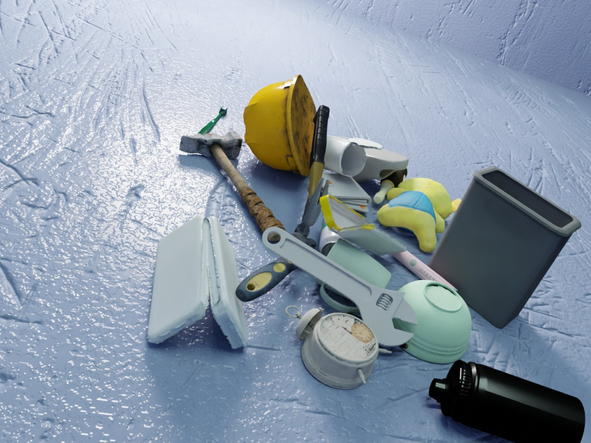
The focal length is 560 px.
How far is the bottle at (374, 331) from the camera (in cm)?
85.8
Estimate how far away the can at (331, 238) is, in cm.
100.9
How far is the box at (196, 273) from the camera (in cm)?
78.4
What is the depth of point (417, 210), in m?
1.160
